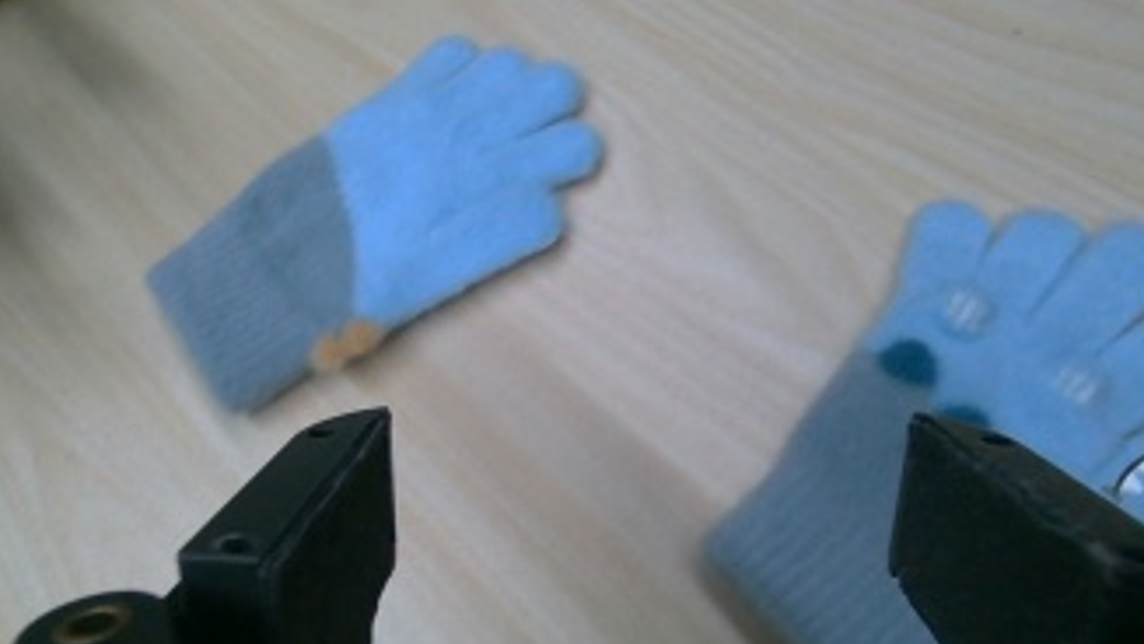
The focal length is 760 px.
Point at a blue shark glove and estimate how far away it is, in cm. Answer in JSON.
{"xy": [404, 208], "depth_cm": 21.4}
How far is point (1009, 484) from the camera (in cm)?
7.6
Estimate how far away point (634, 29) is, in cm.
23.9
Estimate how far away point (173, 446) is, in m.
0.21
